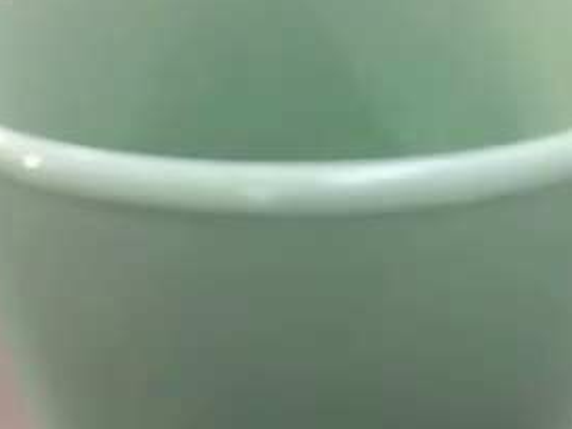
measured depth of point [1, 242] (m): 0.060
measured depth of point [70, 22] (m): 0.096
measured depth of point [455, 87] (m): 0.107
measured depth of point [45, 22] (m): 0.093
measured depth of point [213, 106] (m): 0.114
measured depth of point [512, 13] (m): 0.096
